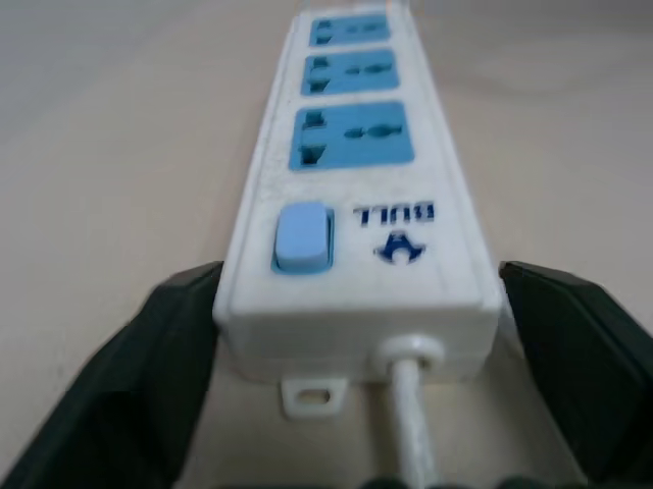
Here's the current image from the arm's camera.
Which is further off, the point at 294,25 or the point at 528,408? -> point at 294,25
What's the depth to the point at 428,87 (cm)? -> 12.5
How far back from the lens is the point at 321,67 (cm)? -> 14.8
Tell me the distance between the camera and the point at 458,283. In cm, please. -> 7.6
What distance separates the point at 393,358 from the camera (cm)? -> 8.3
